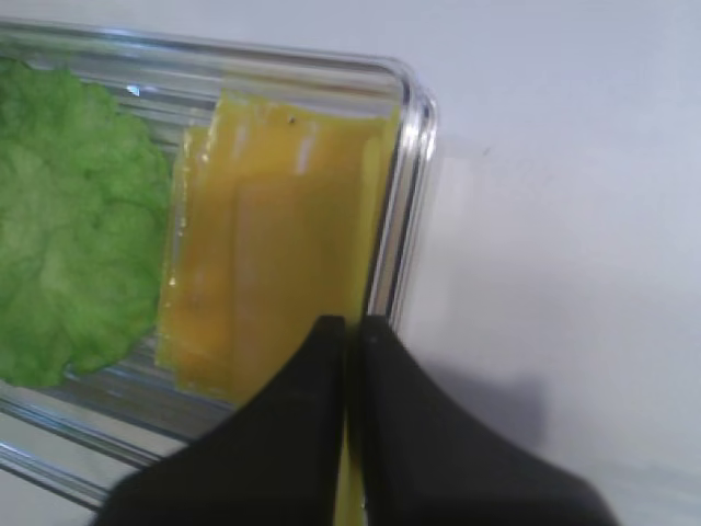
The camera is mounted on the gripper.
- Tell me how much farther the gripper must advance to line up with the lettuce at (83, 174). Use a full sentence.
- Only counting the approach direction, the lettuce at (83, 174) is forward of the fingertip plane by 0.089 m.
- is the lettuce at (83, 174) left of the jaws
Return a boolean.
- true
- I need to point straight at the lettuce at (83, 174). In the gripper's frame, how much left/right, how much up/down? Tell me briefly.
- It's 0.098 m to the left and 0.020 m up.
